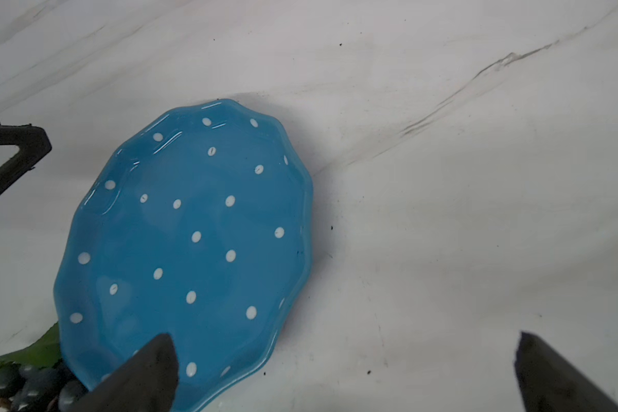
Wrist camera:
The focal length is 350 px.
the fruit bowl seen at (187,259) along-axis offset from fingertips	12.5 centimeters
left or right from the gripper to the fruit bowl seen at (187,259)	left
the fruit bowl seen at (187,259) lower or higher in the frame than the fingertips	higher
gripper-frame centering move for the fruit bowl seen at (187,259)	11.3 centimeters to the left / 7.6 centimeters down
